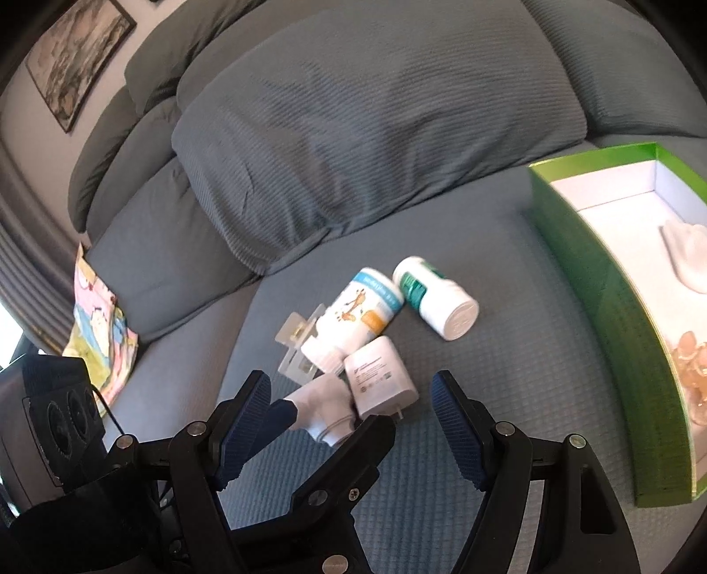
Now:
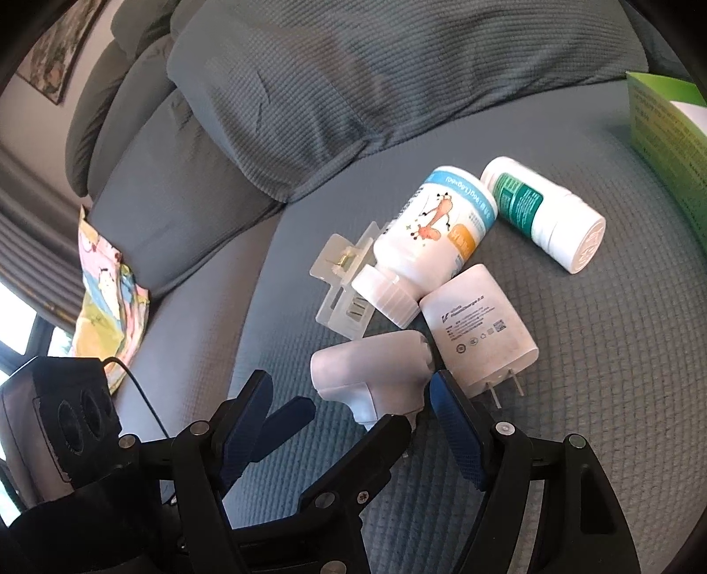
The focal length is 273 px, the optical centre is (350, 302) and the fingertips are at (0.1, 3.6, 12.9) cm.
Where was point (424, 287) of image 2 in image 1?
[346, 352]
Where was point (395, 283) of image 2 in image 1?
[328, 349]
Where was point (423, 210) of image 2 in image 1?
[346, 301]
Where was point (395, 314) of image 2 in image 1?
[326, 368]
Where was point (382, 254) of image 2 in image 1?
[320, 329]
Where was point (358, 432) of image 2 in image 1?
[321, 449]
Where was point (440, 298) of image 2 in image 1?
[355, 358]
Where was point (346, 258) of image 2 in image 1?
[299, 330]
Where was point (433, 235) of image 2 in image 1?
[351, 318]
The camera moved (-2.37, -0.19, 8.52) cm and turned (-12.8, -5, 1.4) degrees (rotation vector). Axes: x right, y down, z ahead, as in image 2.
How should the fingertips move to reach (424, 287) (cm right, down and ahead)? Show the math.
Same point in image 1: (346, 352)
Lens distortion: small
With the camera's turn undone = (346, 352) rotated by (12.8, 5, -1.4) degrees = (370, 290)
Parallax in x = 370 − 424 = -54 px
Pixels from centre = 370 − 350 = 20 px
Depth = (focal length × move right − pixels from centre × move ahead) / parallax = (273 × (-2.37) − 20 × 8.52) / (-54) = (-647.01 − 170.4) / (-54) = -817.41 / (-54) = 15.1 cm
Right of the camera = (x − centre x) × depth / focal length = (424 − 350) × 15.1 / 273 = 4.1 cm
Down from the camera = (y − centre y) × depth / focal length = (287 − 302) × 15.1 / 273 = -0.8 cm
Offset = (right, down, depth) − fingertips = (4.1, -0.8, 15.1) − (0.1, 3.6, 12.9) = (4.0, -4.4, 2.2) cm
Would the fingertips close on that exact spot? no
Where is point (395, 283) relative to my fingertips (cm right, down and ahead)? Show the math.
Same point in image 1: (328, 349)
Lens distortion: small
With the camera's turn undone = (328, 349) rotated by (12.8, 5, -1.4) degrees = (352, 288)
Parallax in x = 352 − 395 = -43 px
Pixels from centre = 352 − 350 = 2 px
Depth = (focal length × move right − pixels from centre × move ahead) / parallax = (273 × (-2.37) − 2 × 8.52) / (-43) = (-647.01 − 17.04) / (-43) = -664.05 / (-43) = 15.4 cm
Right of the camera = (x − centre x) × depth / focal length = (395 − 350) × 15.4 / 273 = 2.5 cm
Down from the camera = (y − centre y) × depth / focal length = (283 − 302) × 15.4 / 273 = -1.1 cm
Offset = (right, down, depth) − fingertips = (2.5, -1.1, 15.4) − (0.1, 3.6, 12.9) = (2.4, -4.7, 2.5) cm
Would the fingertips close on that exact spot? no
